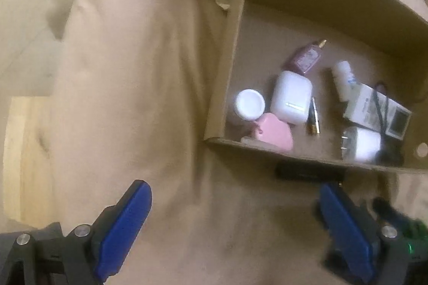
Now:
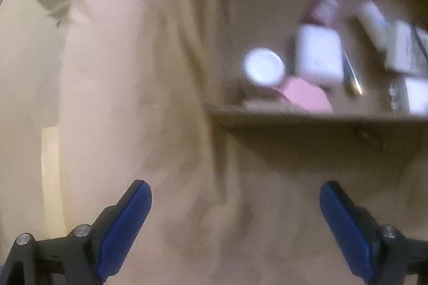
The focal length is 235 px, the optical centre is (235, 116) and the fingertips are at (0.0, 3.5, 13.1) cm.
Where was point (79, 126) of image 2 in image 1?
[74, 116]
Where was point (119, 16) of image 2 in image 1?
[126, 17]
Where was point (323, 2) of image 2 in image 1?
[306, 54]
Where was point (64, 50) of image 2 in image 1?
[66, 33]
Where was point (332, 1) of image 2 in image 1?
[314, 53]
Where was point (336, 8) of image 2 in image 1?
[315, 60]
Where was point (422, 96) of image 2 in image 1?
[369, 145]
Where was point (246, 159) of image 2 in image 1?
[219, 170]
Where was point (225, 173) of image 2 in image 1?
[201, 179]
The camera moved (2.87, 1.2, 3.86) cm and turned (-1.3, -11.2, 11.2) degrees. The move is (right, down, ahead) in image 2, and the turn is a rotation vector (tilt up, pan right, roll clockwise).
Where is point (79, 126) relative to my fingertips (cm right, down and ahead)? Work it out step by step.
In image 1: (74, 116)
Lens distortion: large, but it has little effect on this depth
Without the rotation = (74, 116) rotated by (1.3, 11.2, -11.2) degrees = (136, 135)
Disparity in x = 136 − 79 = 57 px
Pixels from centre = 136 − 235 = -99 px
Depth = (focal length × move right − pixels from centre × move ahead) ÷ disparity = (235 × 2.87 − (-99) × 3.86) ÷ 57 = (674.45 − (-382.14)) ÷ 57 = 1056.59 ÷ 57 = 18.5 cm
Right of the camera ≈ -14.7 cm
Down from the camera ≈ 0.9 cm
From the fingertips = (right, down, depth) − fingertips = (-14.7, 0.9, 18.5) − (0.0, 3.5, 13.1) = (-14.7, -2.6, 5.4) cm
Would closing now pinch that exact spot? no
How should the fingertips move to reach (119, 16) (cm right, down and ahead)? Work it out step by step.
In image 1: (126, 17)
Lens distortion: large, but it has little effect on this depth
Without the rotation = (126, 17) rotated by (1.3, 11.2, -11.2) degrees = (161, 36)
Disparity in x = 161 − 119 = 42 px
Pixels from centre = 161 − 235 = -74 px
Depth = (focal length × move right − pixels from centre × move ahead) ÷ disparity = (235 × 2.87 − (-74) × 3.86) ÷ 42 = (674.45 − (-285.64)) ÷ 42 = 960.09 ÷ 42 = 22.9 cm
Right of the camera ≈ -13.4 cm
Down from the camera ≈ -11.6 cm
From the fingertips = (right, down, depth) − fingertips = (-13.4, -11.6, 22.9) − (0.0, 3.5, 13.1) = (-13.4, -15.1, 9.8) cm
Would closing now pinch that exact spot? no
